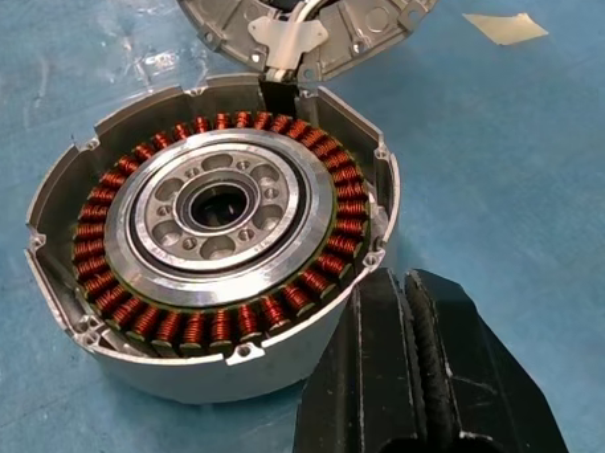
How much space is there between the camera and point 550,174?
0.172 metres

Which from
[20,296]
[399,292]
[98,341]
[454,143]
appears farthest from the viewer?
[454,143]

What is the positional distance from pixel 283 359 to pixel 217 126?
7.6cm

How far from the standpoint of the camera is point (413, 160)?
0.182m

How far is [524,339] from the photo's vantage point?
136mm

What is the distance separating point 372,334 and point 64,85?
0.670ft

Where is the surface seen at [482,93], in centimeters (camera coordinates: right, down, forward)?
(7.1, -5.2, 20.1)

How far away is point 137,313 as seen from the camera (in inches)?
4.88

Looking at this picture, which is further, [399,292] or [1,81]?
[1,81]

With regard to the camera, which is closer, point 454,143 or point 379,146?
point 379,146

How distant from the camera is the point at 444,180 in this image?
0.175 meters

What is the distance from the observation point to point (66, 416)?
0.445 ft

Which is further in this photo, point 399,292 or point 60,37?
point 60,37

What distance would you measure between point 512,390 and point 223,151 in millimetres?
107

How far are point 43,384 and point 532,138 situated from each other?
0.173 m

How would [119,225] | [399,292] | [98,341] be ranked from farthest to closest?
1. [119,225]
2. [98,341]
3. [399,292]

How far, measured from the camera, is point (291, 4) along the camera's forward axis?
156 millimetres

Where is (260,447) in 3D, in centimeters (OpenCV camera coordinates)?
(-1.0, 5.3, 12.6)

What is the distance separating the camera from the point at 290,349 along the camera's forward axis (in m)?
0.112

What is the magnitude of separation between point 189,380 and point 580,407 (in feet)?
0.308

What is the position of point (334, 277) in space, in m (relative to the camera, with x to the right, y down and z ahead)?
(0.008, 0.012, 0.123)

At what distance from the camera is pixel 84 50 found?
0.244 meters

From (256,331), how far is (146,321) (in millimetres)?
26
